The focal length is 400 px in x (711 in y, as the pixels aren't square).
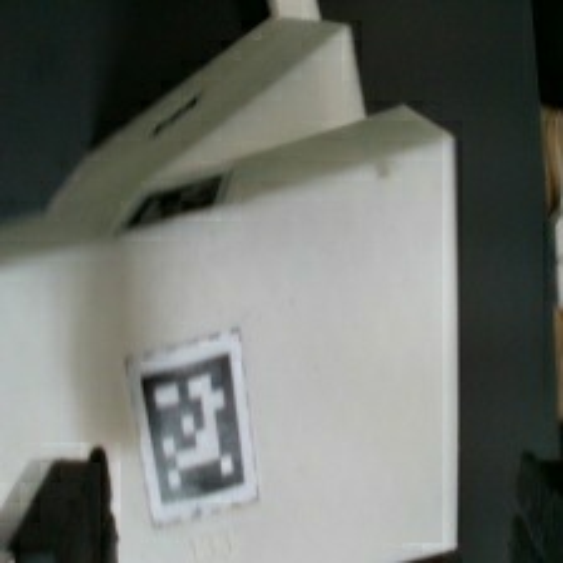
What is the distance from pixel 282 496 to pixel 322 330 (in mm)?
25

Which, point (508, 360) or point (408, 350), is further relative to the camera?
point (508, 360)

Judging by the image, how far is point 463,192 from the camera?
0.968ft

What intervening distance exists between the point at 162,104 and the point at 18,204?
9.4 centimetres

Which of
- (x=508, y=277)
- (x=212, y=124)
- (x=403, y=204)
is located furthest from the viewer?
(x=508, y=277)

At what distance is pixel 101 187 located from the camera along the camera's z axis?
130 millimetres

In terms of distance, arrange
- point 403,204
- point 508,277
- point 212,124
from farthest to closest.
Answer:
point 508,277 > point 212,124 > point 403,204

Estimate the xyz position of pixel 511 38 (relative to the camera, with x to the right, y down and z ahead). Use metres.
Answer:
(0.159, -0.094, 0.280)

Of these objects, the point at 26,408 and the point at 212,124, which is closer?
the point at 26,408

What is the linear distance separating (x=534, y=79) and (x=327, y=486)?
28.2cm

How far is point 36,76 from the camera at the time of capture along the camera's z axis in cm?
22.4

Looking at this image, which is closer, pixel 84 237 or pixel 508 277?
pixel 84 237

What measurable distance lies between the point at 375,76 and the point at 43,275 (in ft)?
0.741

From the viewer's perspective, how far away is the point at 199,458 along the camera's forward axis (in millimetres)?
91

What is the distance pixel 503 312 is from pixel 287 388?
0.296 meters

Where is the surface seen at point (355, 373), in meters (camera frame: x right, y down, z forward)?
(0.016, 0.012, 0.088)

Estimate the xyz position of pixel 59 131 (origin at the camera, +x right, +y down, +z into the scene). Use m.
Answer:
(-0.131, -0.047, 0.231)

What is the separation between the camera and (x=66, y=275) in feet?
0.266

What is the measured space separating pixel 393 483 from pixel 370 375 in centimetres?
1.7

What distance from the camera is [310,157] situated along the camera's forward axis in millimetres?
95

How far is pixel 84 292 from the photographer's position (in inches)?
3.23

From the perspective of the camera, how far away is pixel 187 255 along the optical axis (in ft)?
0.268

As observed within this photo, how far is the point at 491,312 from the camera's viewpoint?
32.2 cm
